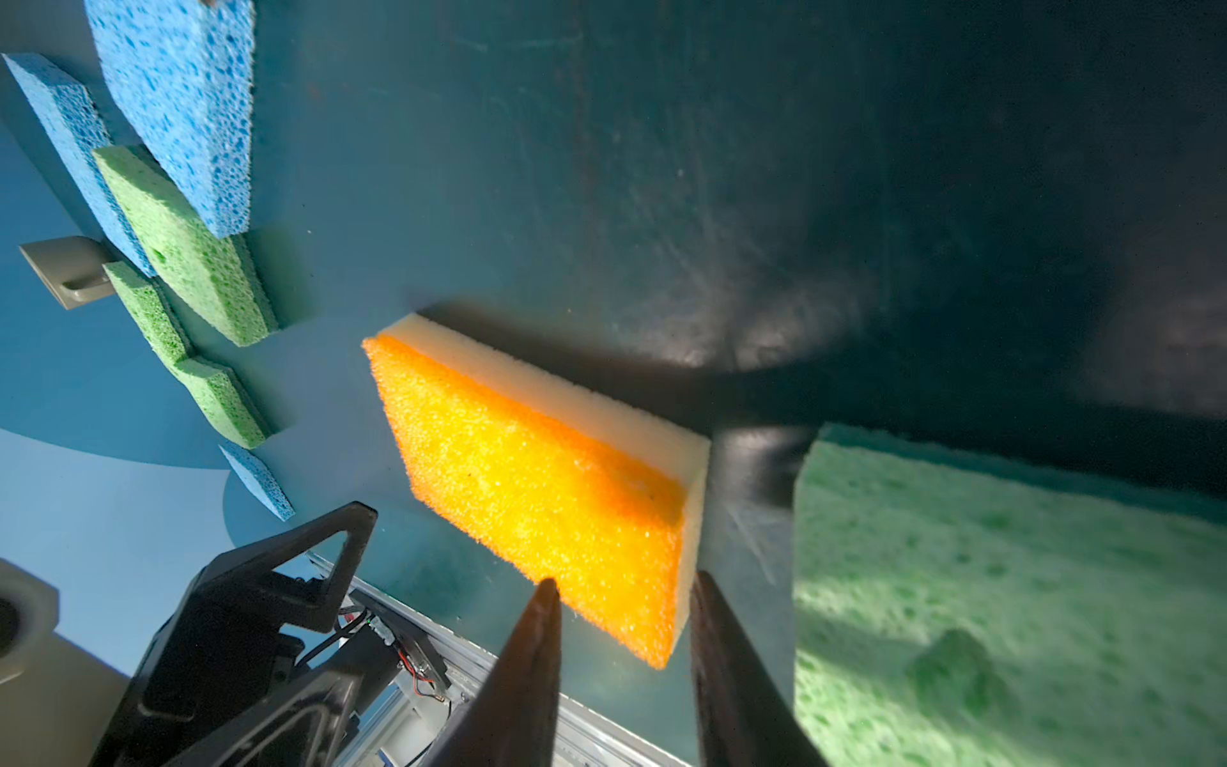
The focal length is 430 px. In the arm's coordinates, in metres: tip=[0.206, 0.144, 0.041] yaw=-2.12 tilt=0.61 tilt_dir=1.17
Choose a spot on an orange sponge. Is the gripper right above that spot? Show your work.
Orange sponge: at (551, 470)
Going straight down, the gripper lands at: (643, 549)
Gap right in the picture ≈ -0.027 m
Gap up in the picture ≈ 0.010 m
Picture right, in the arm's axes = (cos(yaw), sin(yaw)) = (cos(-2.12), sin(-2.12)) = (-0.522, -0.853)
Picture up, in the arm's axes = (-sin(yaw), cos(yaw)) = (0.853, -0.522)
Move = gap right · picture right + gap up · picture up = -0.027 · (-0.522, -0.853) + 0.010 · (0.853, -0.522) = (0.023, 0.018) m
Goal = tip + move = (0.206, 0.144) + (0.023, 0.018) = (0.229, 0.162) m
Distance to move = √(0.023² + 0.018²) = 0.029 m
Lined up (within 0.02 m)? 0.029 ≥ 0.02, so no
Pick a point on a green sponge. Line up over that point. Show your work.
Green sponge: at (202, 264)
Going straight down, the gripper lands at: (643, 549)
Gap right in the picture ≈ -0.255 m
Gap up in the picture ≈ 0.014 m
Picture right, in the arm's axes = (cos(yaw), sin(yaw)) = (cos(-2.12), sin(-2.12)) = (-0.522, -0.853)
Picture up, in the arm's axes = (-sin(yaw), cos(yaw)) = (0.853, -0.522)
Move = gap right · picture right + gap up · picture up = -0.255 · (-0.522, -0.853) + 0.014 · (0.853, -0.522) = (0.145, 0.210) m
Goal = tip + move = (0.206, 0.144) + (0.145, 0.210) = (0.351, 0.354) m
Distance to move = √(0.145² + 0.210²) = 0.255 m
Already lined up (within 0.02 m)? 0.255 ≥ 0.02, so no
